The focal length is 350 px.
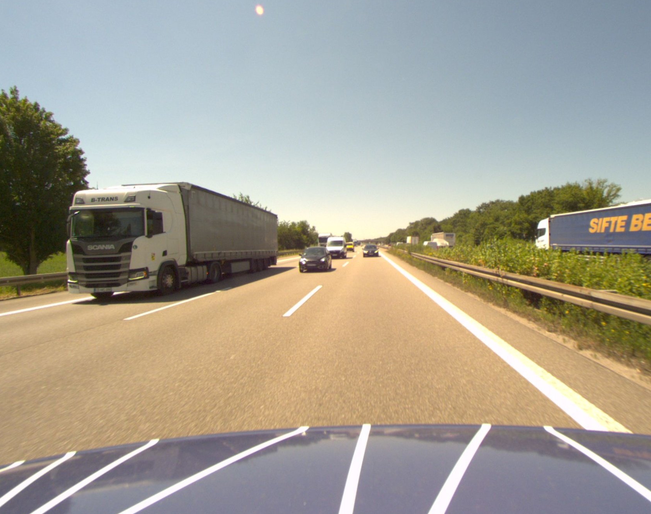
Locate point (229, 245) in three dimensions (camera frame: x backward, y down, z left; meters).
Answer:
(-17.97, -0.59, 4.57)

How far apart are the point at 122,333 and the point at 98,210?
231 inches

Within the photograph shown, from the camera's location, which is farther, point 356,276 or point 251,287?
point 356,276

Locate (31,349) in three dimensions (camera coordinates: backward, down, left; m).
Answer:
(-6.80, 1.58, 5.00)

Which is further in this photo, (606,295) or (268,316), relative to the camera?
(268,316)

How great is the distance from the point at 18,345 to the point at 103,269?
4.69 m

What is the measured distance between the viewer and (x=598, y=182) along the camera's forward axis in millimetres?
57237

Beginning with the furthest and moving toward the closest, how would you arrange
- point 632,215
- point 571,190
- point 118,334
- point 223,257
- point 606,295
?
point 571,190 → point 632,215 → point 223,257 → point 118,334 → point 606,295

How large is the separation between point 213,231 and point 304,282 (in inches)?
180

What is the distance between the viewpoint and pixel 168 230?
12923mm

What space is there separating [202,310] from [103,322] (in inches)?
83.7

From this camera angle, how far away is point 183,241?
13794 mm

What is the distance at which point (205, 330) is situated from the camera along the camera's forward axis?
7.55 m

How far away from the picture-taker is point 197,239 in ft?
48.4

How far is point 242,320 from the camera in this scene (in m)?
8.43

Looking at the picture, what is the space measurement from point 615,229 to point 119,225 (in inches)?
1035

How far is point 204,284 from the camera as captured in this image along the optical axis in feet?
53.2

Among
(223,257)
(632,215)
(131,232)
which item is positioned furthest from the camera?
(632,215)

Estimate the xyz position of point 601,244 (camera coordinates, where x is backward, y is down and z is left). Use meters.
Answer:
(-21.44, -0.80, -18.32)

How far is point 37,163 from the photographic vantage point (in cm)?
1985

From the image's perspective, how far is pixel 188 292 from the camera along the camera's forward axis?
567 inches

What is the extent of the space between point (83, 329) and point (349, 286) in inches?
325

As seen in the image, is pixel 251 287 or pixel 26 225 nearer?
pixel 251 287
